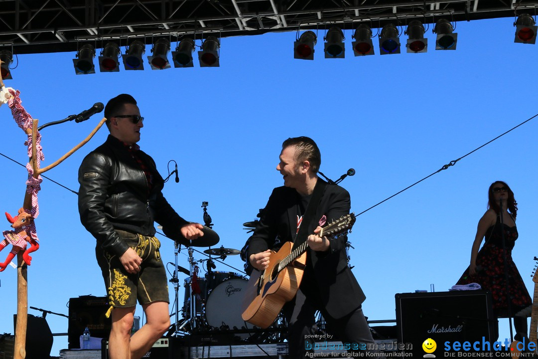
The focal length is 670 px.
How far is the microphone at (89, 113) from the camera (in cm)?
393.0
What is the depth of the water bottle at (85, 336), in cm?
763.3
